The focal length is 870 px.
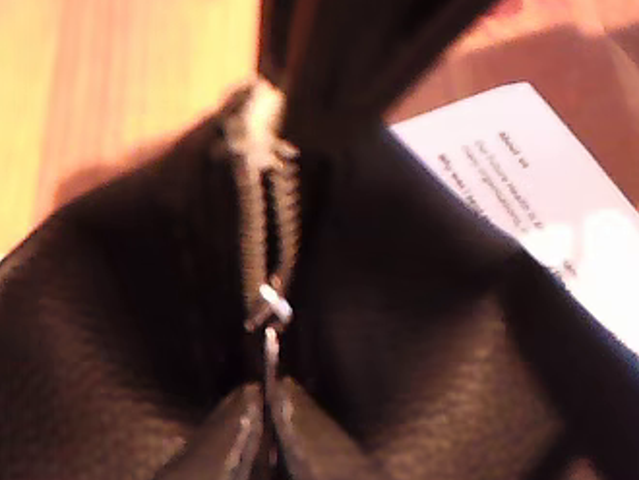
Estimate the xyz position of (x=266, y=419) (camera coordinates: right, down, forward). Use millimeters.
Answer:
(-8, 25, 125)

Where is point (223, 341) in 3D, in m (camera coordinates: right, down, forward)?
(-0.014, 0.015, 0.131)

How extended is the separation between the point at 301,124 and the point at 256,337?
3.7cm

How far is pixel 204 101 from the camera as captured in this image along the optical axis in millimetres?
284

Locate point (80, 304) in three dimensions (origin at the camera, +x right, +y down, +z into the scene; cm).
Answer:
(-3.6, 1.0, 12.8)

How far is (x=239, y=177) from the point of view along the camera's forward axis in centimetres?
11.9

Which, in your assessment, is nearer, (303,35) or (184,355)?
(303,35)

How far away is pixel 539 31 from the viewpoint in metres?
0.310

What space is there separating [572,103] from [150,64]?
140 millimetres

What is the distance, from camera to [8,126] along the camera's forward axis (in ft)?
0.905

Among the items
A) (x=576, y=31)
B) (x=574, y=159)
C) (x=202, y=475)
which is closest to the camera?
(x=202, y=475)

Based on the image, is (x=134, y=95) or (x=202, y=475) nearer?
(x=202, y=475)

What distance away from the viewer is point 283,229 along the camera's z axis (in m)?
0.124

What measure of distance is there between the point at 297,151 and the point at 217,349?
3.5 cm

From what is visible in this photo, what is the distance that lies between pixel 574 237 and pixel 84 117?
6.15 inches

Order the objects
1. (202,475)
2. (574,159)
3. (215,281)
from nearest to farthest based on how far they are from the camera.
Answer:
1. (202,475)
2. (215,281)
3. (574,159)

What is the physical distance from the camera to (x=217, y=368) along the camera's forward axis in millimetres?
132

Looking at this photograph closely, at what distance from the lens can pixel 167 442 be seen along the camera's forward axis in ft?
0.414

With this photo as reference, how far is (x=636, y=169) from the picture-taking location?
279 mm

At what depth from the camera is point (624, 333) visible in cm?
24.8

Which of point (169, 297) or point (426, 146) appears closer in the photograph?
point (169, 297)

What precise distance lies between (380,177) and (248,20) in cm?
18.5
